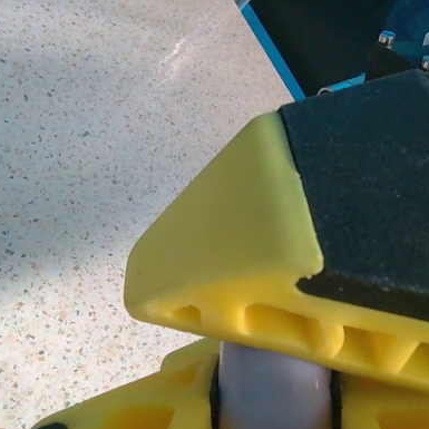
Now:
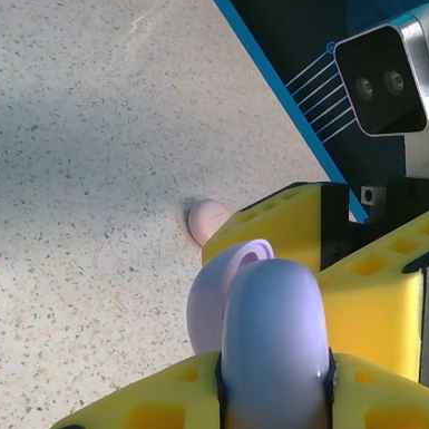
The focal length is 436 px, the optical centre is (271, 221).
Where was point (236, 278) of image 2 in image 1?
moved
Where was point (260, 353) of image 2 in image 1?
moved
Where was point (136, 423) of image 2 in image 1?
on the gripper
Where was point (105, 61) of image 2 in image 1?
[152, 78]
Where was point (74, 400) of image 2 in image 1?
hidden
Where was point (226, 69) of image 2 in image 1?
[262, 94]
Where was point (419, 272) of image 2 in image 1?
moved
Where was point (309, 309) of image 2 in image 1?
moved
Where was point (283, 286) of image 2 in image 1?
moved
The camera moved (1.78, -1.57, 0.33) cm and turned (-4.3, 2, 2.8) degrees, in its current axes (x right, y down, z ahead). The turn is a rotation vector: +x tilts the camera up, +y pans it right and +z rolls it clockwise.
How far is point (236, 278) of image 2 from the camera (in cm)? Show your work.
In image 1: it moved, so can't triangulate
Depth: about 8.8 cm
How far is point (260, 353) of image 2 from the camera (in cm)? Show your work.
In image 1: it moved, so can't triangulate
Depth: about 7.5 cm
